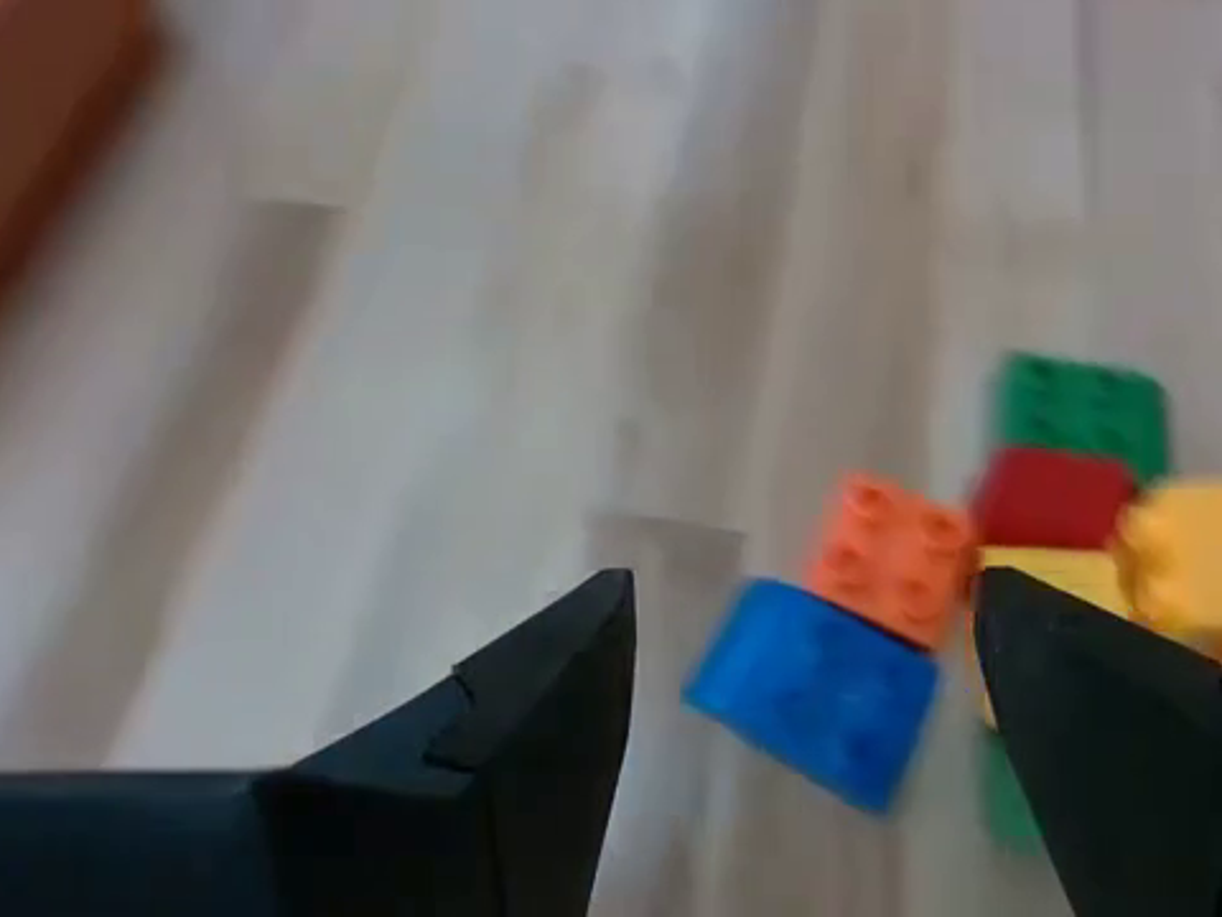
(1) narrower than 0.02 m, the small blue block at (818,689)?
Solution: no
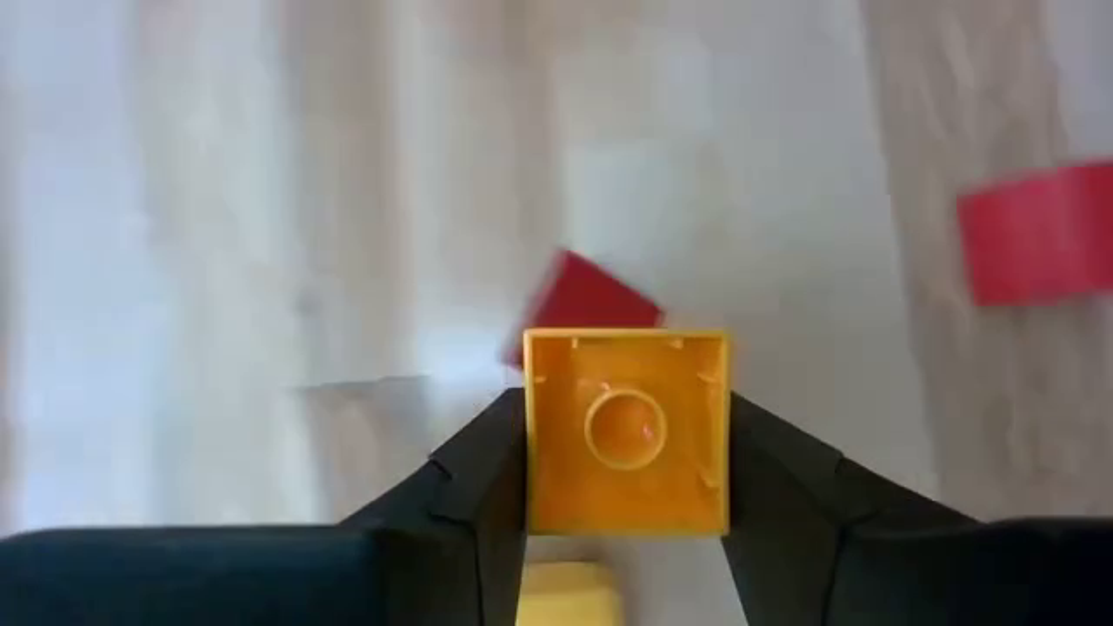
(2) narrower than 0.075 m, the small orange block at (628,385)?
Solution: yes
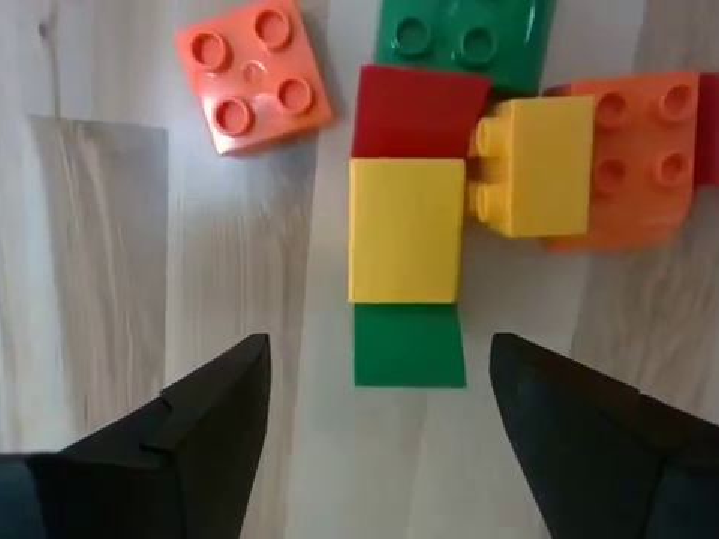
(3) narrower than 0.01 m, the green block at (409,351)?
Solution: no
